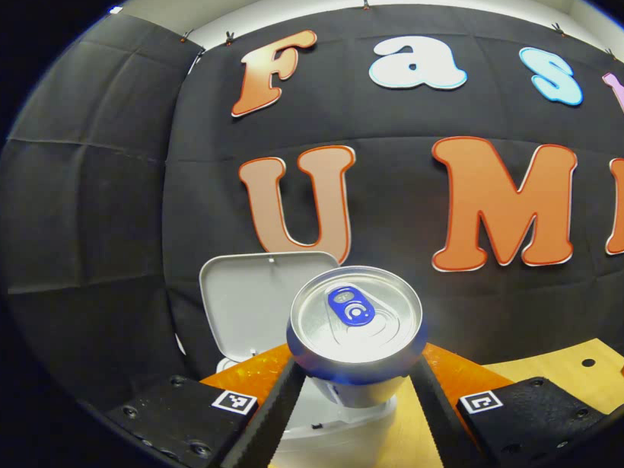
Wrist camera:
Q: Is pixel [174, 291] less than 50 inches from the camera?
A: yes
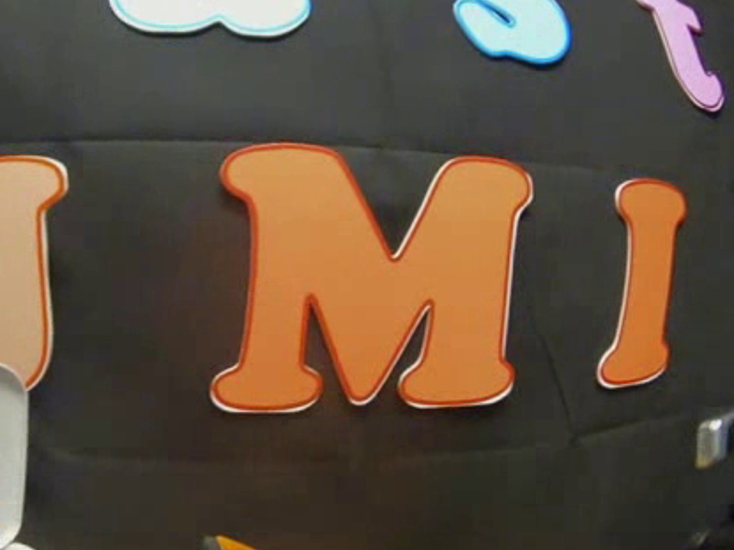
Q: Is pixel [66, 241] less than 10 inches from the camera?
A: no
